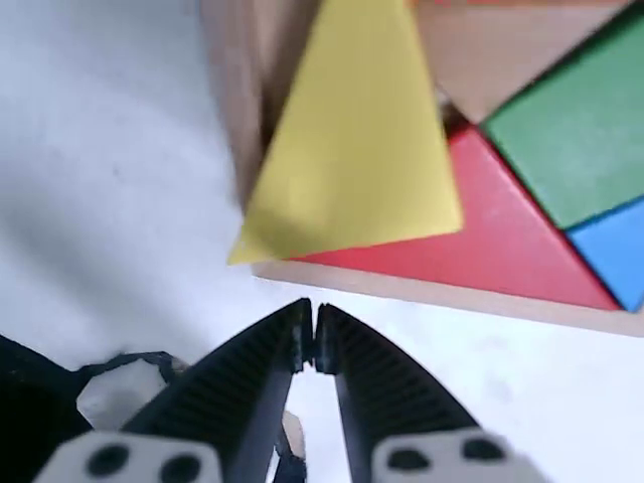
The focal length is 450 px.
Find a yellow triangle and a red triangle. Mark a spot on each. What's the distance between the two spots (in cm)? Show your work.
Yellow triangle: pixel (356, 175), depth ~ 11.5 cm
Red triangle: pixel (508, 251), depth ~ 12.3 cm
Difference across the image ~ 4.6 cm
Depth difference = 12.3 - 11.5 = 0.8 cm
Straight-line distance = sqrt(difference across the image**2 + depth difference**2) = sqrt(4.6**2 + 0.8**2) = 4.7 cm
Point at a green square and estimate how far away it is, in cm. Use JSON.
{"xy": [569, 135], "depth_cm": 9.9}
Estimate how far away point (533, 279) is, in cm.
12.7
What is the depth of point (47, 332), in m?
0.23
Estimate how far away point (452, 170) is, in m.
0.11
